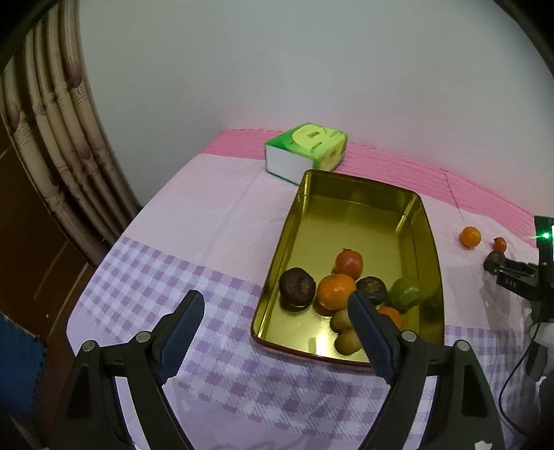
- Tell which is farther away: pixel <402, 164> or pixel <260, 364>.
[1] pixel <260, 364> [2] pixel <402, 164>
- 2
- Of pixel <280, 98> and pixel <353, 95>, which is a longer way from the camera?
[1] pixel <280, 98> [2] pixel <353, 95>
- 1
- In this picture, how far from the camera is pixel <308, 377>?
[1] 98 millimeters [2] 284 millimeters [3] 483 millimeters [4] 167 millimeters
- 4
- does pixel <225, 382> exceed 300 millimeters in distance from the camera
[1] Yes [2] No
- 2
